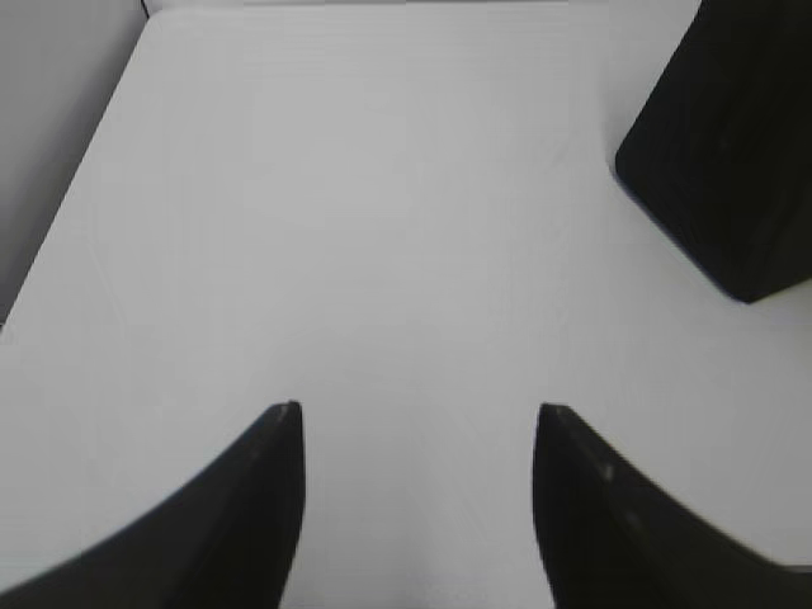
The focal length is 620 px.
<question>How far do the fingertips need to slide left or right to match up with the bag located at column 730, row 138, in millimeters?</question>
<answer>201 millimeters to the right to line up with the bag located at column 730, row 138.</answer>
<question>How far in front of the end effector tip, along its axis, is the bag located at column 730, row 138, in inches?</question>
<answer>Around 12.1 inches to go.</answer>
